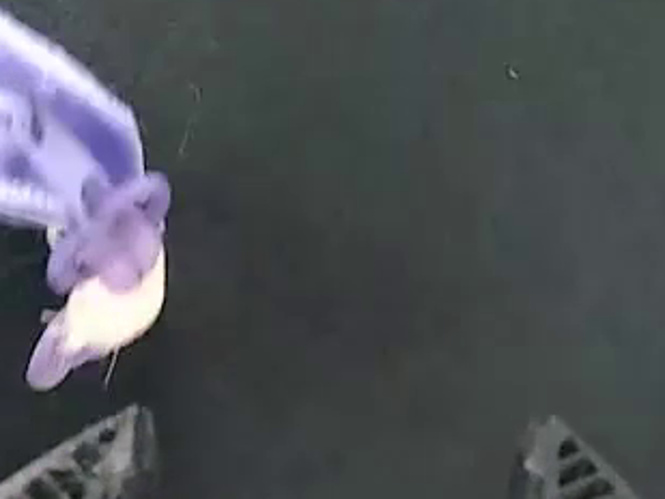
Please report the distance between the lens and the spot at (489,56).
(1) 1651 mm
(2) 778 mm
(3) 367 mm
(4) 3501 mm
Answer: 3
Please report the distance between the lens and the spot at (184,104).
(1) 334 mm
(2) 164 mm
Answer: 1
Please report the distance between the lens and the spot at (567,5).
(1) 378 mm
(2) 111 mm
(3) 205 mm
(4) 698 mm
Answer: 1
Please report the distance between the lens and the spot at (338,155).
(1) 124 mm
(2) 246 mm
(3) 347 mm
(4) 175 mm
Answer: 3
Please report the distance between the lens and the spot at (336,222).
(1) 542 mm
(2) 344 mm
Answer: 2
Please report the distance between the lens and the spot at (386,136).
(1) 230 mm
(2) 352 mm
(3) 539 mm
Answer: 2
